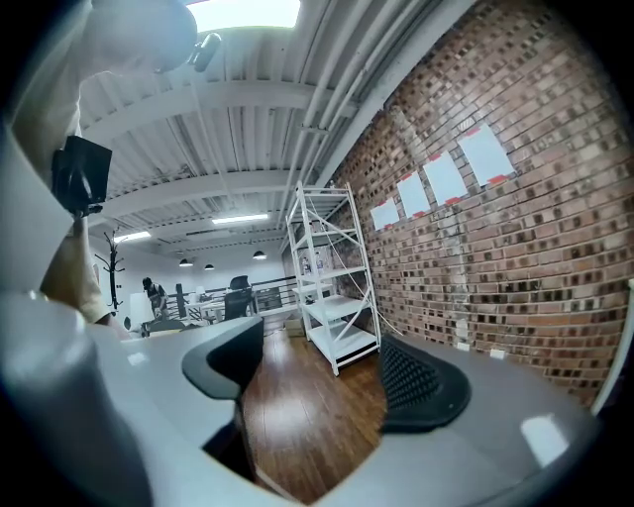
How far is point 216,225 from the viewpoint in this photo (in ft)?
12.626

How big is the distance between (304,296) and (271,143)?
7.706 feet

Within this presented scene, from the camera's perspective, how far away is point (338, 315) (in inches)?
54.43

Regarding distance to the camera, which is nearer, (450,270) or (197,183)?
(450,270)

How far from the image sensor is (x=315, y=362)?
148.0 cm

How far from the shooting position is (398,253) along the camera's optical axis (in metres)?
1.161

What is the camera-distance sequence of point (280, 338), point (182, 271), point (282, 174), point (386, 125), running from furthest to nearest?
point (182, 271) > point (282, 174) > point (280, 338) > point (386, 125)

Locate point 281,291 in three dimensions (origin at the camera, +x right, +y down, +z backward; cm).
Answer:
(-127.0, 154.2, -502.9)

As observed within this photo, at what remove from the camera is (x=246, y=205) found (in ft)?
11.491

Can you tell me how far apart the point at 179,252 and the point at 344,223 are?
6038mm

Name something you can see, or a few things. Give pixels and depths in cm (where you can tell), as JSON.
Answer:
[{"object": "brick wall", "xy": [495, 247]}, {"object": "white shelving rack", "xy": [331, 287], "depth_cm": 250.9}]

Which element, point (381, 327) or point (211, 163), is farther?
point (211, 163)

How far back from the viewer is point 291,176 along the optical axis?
2.215m

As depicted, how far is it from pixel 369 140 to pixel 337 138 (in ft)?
2.213

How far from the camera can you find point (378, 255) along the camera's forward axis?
1.397m

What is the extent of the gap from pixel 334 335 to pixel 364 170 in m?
1.972

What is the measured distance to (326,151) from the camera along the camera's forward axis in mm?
2052

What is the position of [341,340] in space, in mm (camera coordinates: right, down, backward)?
(270, 1095, -1595)
